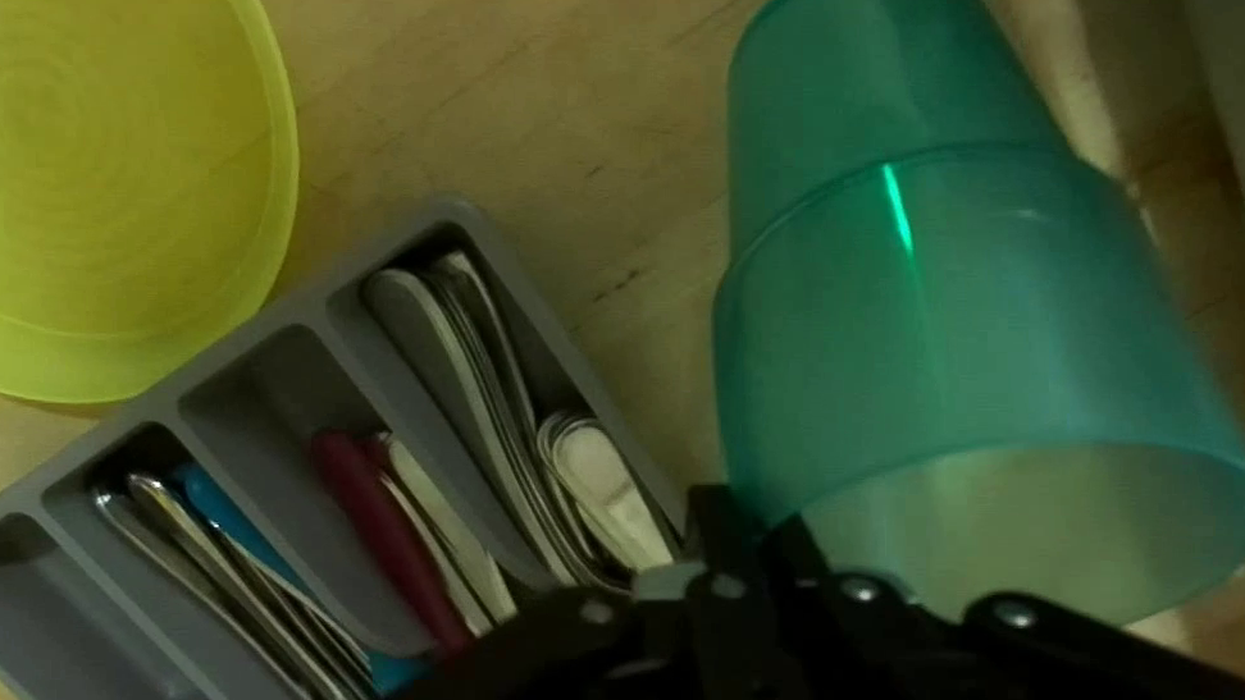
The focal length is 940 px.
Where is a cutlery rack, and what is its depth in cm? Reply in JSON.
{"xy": [76, 621], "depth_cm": 38.0}
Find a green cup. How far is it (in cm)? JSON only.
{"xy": [975, 410], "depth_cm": 12.6}
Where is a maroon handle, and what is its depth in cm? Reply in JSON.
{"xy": [343, 465], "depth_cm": 32.6}
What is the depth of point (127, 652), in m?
0.390
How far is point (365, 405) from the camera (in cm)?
33.1
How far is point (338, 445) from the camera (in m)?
0.324
